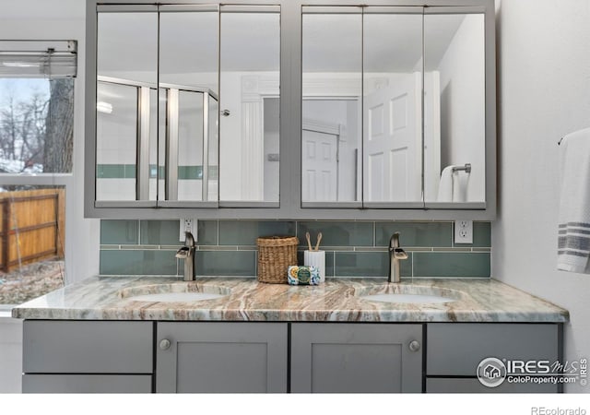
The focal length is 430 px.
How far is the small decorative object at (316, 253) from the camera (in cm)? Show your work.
Edge pixels: (319, 232), (319, 282)
Physical span parallel to the image plane: about 21.8 cm
Span in pixels = 282 - 232 = 50 px
Depth = focal length * physical span / span in pixels = 430 * 21.8 / 50 = 187.5 cm
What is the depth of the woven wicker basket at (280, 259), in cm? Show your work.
Edge pixels: (277, 235), (277, 283)
Physical span parallel to the image plane: about 20.9 cm
Span in pixels = 283 - 235 = 48 px
Depth = focal length * physical span / span in pixels = 430 * 20.9 / 48 = 187.2 cm
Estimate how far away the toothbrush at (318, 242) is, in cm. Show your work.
Edge pixels: (320, 232), (316, 250)
Physical span parallel to the image plane: about 8.5 cm
Span in pixels = sqrt((320 - 316)^2 + (250 - 232)^2) = 18 px
Depth = focal length * physical span / span in pixels = 430 * 8.5 / 18 = 203.1 cm
